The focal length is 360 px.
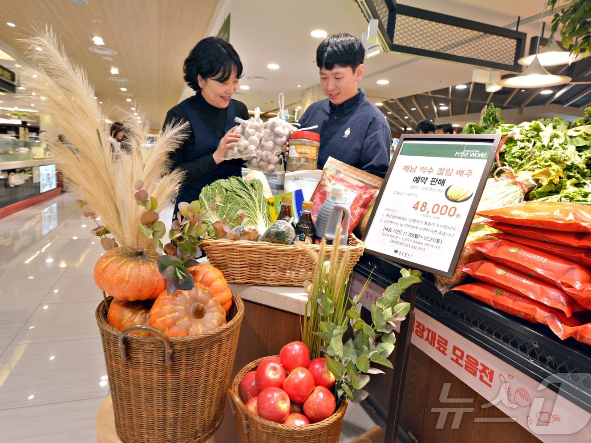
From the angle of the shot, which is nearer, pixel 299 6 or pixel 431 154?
pixel 431 154

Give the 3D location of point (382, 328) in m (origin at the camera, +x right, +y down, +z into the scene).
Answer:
(0.22, 0.27, 0.92)

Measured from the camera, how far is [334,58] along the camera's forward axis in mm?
1657

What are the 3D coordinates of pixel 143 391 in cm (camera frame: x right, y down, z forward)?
(-37, 41, 88)

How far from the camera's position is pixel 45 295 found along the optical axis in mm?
3126

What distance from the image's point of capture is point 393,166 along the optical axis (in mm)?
1176

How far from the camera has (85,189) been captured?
3.14 feet

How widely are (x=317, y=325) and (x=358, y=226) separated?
1.70ft

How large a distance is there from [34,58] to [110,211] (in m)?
0.40

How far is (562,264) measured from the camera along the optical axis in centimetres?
80

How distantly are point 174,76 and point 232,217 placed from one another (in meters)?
10.9

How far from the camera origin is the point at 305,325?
1.02 metres

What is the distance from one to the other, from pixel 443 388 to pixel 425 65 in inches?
249

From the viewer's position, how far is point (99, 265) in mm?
946

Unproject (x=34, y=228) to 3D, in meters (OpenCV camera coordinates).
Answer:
(-4.00, 0.11, 5.51)

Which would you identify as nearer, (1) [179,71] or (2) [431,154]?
(2) [431,154]

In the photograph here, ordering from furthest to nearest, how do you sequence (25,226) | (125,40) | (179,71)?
(179,71)
(125,40)
(25,226)

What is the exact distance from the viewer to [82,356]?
2.31m

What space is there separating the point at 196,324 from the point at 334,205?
525 millimetres

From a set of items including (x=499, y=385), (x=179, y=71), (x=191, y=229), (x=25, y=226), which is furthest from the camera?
(x=179, y=71)

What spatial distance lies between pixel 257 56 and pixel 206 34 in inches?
45.3

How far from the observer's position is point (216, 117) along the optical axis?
2042mm
